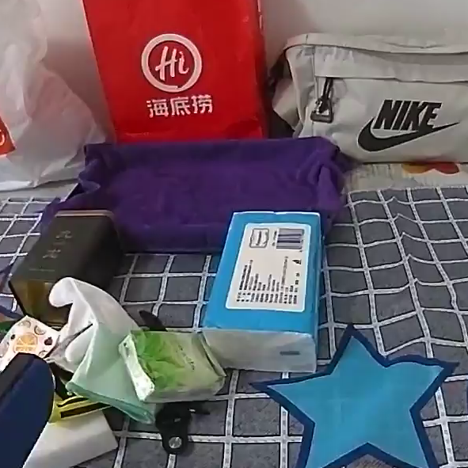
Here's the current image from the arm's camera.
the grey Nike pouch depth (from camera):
62.7cm.
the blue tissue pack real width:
9.0cm.
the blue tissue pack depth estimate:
39.1cm.
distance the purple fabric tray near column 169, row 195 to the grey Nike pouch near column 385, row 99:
31.4cm.
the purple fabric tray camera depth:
63.6cm.
